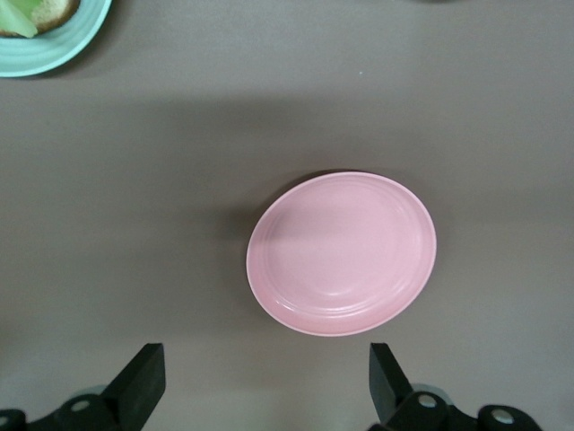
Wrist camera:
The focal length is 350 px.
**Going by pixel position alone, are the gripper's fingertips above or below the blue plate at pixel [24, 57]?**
Below.

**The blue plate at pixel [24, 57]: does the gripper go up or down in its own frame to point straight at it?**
Up.

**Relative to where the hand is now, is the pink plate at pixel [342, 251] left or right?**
Right.

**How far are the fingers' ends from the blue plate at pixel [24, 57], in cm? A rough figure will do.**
29 centimeters.

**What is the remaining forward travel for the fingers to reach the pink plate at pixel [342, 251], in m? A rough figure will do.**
0.22 meters.

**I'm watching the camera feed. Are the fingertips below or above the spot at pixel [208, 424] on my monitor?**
Above.

